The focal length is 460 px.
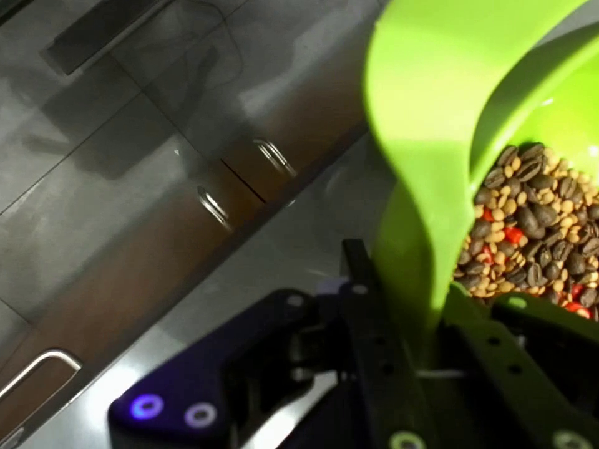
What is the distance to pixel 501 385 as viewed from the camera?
0.09 meters

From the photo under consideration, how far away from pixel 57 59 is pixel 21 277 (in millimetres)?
529

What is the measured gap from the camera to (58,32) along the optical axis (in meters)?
1.03

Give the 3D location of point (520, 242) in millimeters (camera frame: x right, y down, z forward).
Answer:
(102, 9, 213)

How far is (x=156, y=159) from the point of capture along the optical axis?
44.60 inches

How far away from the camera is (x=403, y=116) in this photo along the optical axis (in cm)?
10.6

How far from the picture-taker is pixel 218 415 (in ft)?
0.27

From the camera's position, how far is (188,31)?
43.08 inches

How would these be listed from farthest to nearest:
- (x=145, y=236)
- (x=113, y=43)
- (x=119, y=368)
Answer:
(x=145, y=236) > (x=113, y=43) > (x=119, y=368)

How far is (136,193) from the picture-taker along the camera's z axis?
1.14 meters

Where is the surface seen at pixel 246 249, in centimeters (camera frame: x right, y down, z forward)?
(-3.3, 1.6, 29.0)

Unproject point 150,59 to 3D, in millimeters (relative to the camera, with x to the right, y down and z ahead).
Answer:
(-355, -392, 1085)

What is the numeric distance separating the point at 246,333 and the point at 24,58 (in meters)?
1.18

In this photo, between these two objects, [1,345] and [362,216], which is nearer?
[362,216]

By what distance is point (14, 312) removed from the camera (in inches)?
44.44

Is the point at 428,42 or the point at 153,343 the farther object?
the point at 153,343

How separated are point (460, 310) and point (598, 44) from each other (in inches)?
3.18

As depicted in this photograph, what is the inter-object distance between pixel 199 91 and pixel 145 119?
5.84 inches

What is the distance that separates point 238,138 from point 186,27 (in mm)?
285

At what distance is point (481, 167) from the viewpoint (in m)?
0.12

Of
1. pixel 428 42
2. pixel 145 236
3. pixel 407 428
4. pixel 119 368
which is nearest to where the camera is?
pixel 407 428

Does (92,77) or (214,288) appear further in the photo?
(92,77)

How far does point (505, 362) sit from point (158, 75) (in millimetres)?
1140
